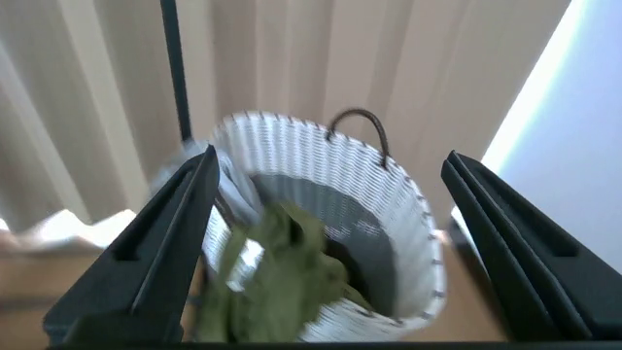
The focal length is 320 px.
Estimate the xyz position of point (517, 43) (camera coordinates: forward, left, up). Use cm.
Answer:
(74.4, -49.3, 31.4)

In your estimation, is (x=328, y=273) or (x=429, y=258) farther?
(x=429, y=258)

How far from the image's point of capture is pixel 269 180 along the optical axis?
0.791 m

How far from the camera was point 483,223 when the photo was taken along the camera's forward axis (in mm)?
133

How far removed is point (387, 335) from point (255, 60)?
1.943ft

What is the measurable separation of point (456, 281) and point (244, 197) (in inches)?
31.48

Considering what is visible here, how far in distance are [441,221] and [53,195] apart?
3.946 feet

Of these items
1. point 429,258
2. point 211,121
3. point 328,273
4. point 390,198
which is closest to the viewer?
point 328,273

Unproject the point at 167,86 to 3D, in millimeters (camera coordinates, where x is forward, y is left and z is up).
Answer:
(725, 334, 206)

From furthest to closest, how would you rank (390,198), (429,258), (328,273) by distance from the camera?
(390,198) → (429,258) → (328,273)

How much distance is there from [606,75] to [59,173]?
130.2 centimetres

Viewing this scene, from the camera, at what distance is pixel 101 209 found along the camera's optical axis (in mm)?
913

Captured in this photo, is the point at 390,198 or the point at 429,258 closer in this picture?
the point at 429,258

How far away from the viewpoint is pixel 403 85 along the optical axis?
2.515 ft

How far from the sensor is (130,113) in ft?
2.360

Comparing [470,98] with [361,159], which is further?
[470,98]

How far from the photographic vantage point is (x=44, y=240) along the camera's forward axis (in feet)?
3.011

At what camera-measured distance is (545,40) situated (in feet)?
2.474

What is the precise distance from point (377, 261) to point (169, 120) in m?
0.597

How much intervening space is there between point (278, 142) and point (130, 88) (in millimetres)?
348

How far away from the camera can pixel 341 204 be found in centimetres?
74.2

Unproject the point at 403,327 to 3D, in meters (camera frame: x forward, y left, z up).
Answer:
(0.358, -0.106, -0.175)

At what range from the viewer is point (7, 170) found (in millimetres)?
781
